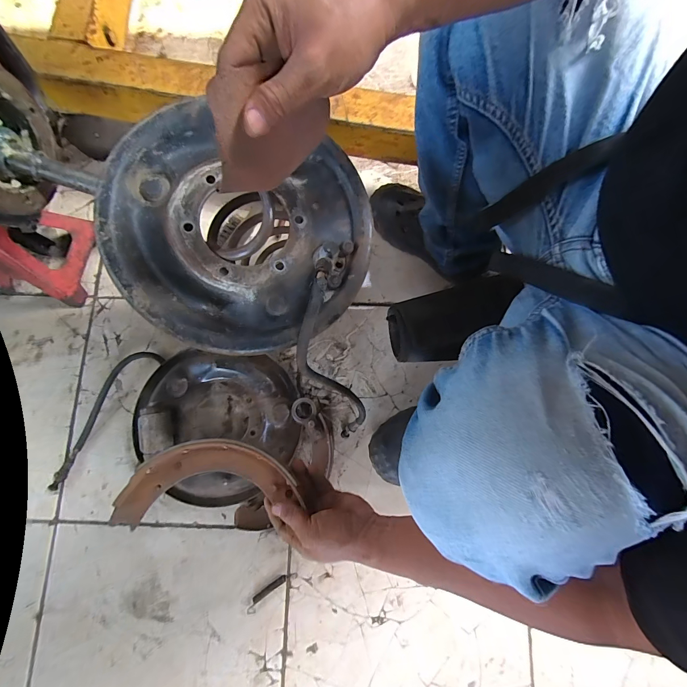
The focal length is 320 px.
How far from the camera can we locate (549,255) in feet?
1.161

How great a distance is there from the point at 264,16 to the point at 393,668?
0.798 m

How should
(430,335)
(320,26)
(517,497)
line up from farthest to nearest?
(430,335) → (320,26) → (517,497)

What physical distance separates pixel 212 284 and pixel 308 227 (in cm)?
11.9

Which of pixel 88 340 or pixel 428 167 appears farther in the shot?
pixel 88 340

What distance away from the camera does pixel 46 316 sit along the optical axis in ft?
1.977

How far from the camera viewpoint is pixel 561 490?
0.149 metres

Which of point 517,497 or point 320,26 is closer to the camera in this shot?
point 517,497

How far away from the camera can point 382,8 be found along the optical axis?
20.1 centimetres

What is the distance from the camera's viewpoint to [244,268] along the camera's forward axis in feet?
1.109

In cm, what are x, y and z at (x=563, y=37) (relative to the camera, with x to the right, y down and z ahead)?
(18.8, -26.1, 27.6)

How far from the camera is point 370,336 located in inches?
24.44

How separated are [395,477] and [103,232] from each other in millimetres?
504

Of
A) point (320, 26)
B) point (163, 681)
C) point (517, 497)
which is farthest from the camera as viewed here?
point (163, 681)

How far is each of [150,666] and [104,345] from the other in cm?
53.5

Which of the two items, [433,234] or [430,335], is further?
[433,234]

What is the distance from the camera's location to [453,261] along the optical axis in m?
0.530

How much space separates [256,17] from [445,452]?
10.62 inches

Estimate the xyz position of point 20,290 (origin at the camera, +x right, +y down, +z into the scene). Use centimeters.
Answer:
(-60.9, -9.9, 61.0)

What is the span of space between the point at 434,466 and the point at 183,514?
54.3cm

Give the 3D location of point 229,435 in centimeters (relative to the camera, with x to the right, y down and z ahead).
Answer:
(-20.1, 16.2, 57.0)

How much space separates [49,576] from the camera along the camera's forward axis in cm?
52.9

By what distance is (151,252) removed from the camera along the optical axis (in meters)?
0.325
